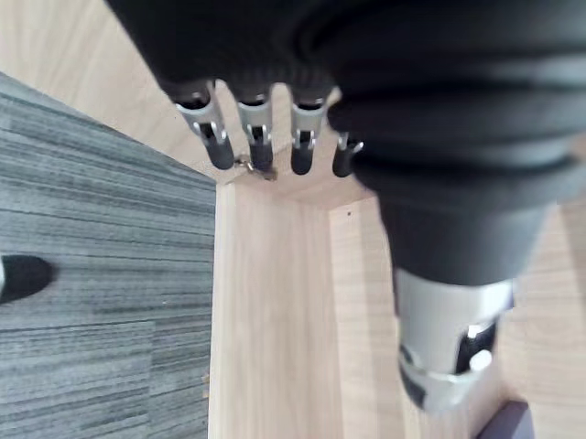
Query: Which one's nearer, point [297, 240] or point [183, 84]? Answer in JSON.
Result: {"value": "point [183, 84]"}
Query: Which one's nearer, point [11, 177] or point [163, 306]? Answer in JSON.
Result: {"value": "point [11, 177]"}
Query: Which one's nearer, point [136, 264] or point [69, 337]? Answer in JSON.
Result: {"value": "point [69, 337]"}
Query: Would point [552, 258] be more than 34 inches from the camera in this shot? Answer in JSON.
Result: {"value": false}
Query: What's the 3D distance point [183, 84] to point [552, 258], in inches? No need to be exact. Answer in JSON.
Result: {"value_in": 24}
Query: What's the spatial distance between point [163, 306] and point [69, 337], in inches? No need to be exact. Answer in JSON.
Result: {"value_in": 6}
Query: what is distance between point [297, 240] and point [136, 264]
In inches, please. No need to be exact. Answer in JSON.
Result: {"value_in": 14}
